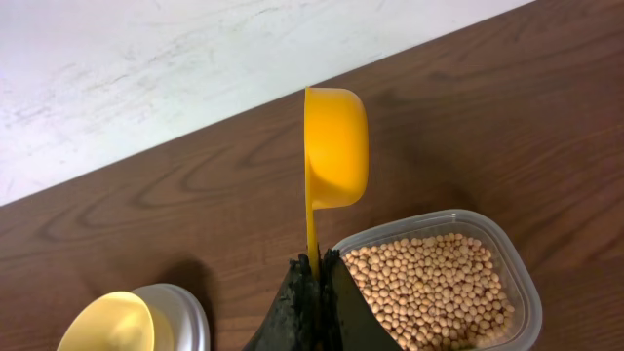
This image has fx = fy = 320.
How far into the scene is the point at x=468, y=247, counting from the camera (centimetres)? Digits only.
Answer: 28.1
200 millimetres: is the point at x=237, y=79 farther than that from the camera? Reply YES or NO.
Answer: YES
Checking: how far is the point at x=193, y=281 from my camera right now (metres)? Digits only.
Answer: 0.402
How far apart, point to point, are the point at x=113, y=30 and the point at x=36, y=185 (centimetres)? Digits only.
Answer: 38.8
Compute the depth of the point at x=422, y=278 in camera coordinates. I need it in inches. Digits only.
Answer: 10.9
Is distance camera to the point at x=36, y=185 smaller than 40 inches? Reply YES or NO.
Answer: YES
